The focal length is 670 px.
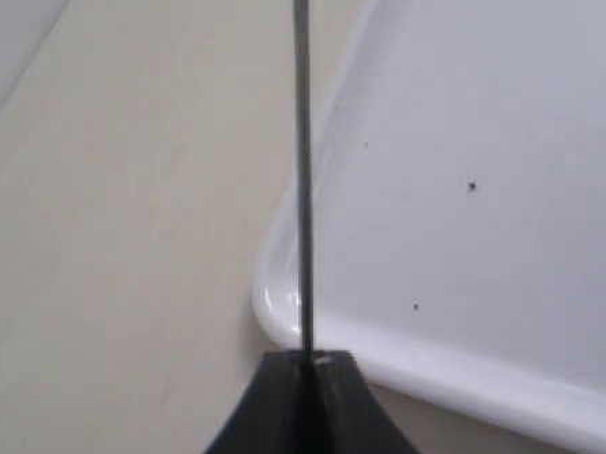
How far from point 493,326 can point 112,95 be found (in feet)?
0.767

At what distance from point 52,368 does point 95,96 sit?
5.80 inches

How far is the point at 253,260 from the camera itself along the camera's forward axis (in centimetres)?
25.7

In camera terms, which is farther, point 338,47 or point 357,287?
point 338,47

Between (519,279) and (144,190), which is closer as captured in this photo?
(519,279)

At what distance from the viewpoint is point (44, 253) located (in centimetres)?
31.5

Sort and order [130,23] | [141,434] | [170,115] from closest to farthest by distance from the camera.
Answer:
[141,434], [170,115], [130,23]

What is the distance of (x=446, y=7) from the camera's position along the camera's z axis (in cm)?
26.9

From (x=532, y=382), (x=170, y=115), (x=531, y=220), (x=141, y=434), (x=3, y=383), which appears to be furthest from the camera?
(x=170, y=115)

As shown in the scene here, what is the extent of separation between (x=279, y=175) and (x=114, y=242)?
0.083 metres

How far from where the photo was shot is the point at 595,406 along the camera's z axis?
0.180m

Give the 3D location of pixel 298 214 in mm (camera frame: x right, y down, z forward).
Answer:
(-2, -5, 250)

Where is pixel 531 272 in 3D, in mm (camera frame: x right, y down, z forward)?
(69, 14, 205)

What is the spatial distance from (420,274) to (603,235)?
0.183 feet

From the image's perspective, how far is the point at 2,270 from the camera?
323 millimetres

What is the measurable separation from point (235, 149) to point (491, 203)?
116 millimetres

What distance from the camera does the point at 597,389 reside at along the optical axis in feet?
0.601

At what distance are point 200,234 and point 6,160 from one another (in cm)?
15.1

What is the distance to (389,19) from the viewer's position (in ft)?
0.908

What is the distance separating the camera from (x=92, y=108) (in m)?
0.350

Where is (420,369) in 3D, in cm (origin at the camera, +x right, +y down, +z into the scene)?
(3.5, 4.3, 20.2)

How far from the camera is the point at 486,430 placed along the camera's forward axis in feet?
0.631

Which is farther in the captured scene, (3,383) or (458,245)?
(3,383)
